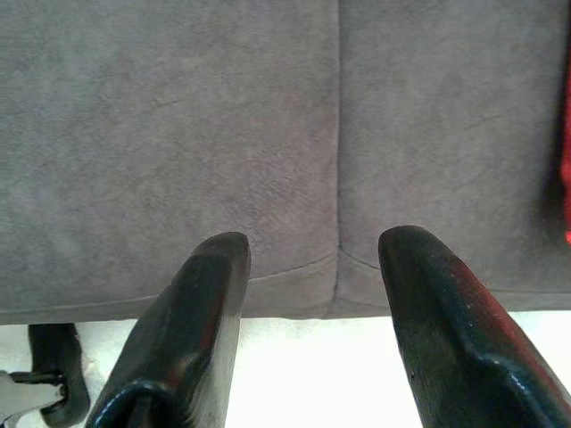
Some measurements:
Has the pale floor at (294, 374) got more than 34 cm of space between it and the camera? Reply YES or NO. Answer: YES
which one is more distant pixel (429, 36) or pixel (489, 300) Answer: pixel (429, 36)
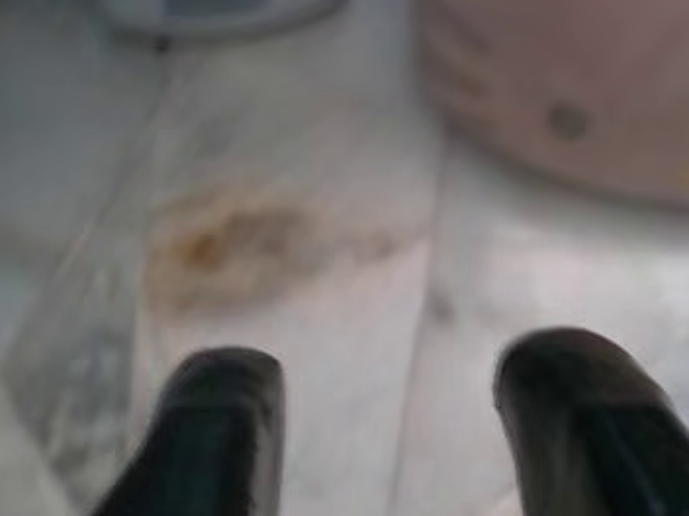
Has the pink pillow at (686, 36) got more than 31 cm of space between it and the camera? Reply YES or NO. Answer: YES
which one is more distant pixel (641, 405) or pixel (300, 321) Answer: pixel (300, 321)
